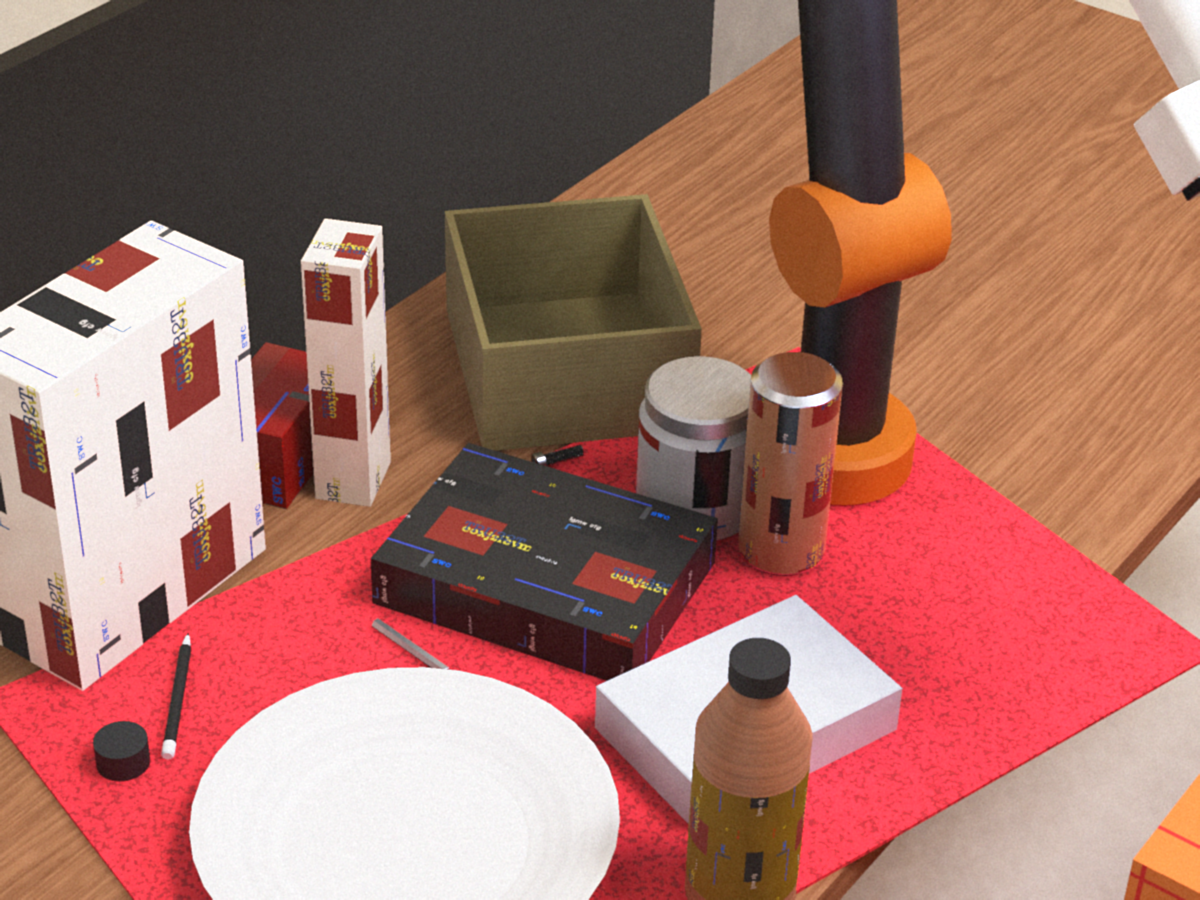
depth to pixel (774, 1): 2.7 metres
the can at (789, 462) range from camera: 1.4 metres
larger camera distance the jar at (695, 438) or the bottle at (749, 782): the jar
